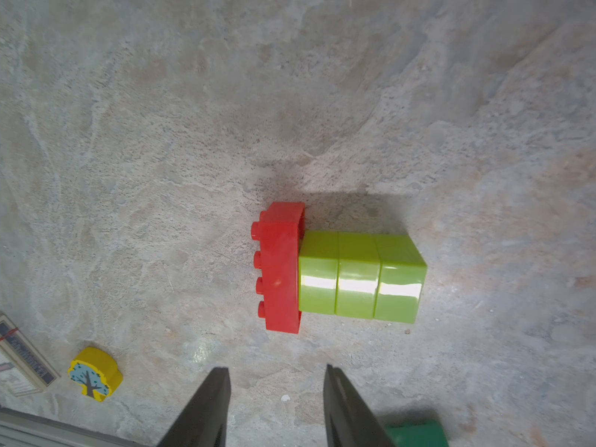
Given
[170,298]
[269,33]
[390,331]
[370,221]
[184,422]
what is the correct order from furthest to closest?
[170,298] → [390,331] → [370,221] → [269,33] → [184,422]

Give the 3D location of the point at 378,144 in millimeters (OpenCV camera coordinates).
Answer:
(38, -35, 125)

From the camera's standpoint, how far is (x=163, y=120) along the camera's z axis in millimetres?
135

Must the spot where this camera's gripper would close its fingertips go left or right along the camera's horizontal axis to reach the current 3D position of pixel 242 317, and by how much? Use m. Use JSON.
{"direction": "left", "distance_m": 0.033}

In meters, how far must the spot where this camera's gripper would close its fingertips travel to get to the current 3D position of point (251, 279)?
0.08

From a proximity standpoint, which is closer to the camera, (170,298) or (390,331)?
(390,331)

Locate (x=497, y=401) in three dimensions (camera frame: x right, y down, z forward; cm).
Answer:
(13.1, 11.1, 17.1)

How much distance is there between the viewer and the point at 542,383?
0.528ft

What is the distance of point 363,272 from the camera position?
0.380 feet

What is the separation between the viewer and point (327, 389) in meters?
0.09

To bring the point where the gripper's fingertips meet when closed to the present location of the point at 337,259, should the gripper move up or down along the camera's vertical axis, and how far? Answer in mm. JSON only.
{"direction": "up", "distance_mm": 39}

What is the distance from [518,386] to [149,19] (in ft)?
0.93

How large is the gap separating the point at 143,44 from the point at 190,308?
15.8 centimetres

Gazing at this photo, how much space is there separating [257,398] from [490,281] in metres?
0.19

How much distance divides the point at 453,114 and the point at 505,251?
0.229ft

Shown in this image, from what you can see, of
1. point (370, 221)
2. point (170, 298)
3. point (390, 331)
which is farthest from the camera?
point (170, 298)

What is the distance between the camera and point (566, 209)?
123 mm

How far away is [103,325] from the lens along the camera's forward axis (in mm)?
207

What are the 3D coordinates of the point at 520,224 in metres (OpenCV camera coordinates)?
(0.105, 0.001, 0.128)

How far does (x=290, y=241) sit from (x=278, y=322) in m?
0.05

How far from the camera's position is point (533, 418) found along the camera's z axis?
0.564 ft

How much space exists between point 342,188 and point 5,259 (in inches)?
11.35

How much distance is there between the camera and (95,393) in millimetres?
226

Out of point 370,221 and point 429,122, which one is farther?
point 370,221

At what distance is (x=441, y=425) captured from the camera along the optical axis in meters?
0.18

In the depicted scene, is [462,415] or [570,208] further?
[462,415]

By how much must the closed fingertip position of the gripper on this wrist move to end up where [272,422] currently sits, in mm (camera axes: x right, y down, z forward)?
(-16, 115, 126)
